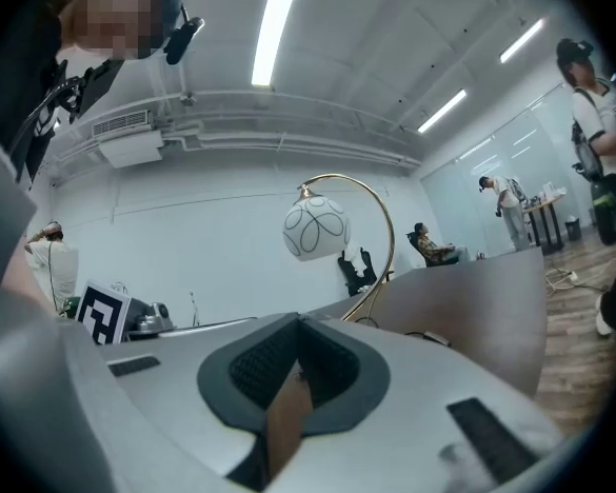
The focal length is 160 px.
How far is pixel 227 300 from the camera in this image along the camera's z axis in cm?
177.0

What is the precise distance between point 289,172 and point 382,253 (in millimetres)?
2206

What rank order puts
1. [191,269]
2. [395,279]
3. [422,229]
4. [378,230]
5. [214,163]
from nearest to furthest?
[395,279]
[191,269]
[214,163]
[422,229]
[378,230]

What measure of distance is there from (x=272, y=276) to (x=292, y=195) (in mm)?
1267

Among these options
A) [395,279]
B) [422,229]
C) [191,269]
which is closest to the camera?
[395,279]

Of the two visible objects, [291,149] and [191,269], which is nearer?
[191,269]

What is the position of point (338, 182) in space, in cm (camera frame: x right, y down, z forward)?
(58.0, -118.0, 278.9)

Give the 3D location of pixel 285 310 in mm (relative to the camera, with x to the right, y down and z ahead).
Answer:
(-283, 840, 2003)

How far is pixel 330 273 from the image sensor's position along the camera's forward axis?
2.336 m

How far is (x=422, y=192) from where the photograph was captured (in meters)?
3.565

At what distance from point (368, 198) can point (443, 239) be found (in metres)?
2.384

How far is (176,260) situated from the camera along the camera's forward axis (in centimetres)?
161.6

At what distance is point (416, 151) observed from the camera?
3.385 m

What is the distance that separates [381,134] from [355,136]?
582 mm

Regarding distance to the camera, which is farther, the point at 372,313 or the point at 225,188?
the point at 225,188

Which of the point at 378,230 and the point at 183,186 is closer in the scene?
the point at 183,186

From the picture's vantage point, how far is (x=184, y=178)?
1814mm

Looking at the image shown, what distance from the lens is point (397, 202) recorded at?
10.808 feet

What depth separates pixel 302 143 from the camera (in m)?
2.121

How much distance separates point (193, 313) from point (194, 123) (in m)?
2.418

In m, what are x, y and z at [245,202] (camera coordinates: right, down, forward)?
(-0.883, -0.618, 2.094)

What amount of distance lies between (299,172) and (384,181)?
6.887ft

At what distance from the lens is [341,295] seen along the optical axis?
2.329m
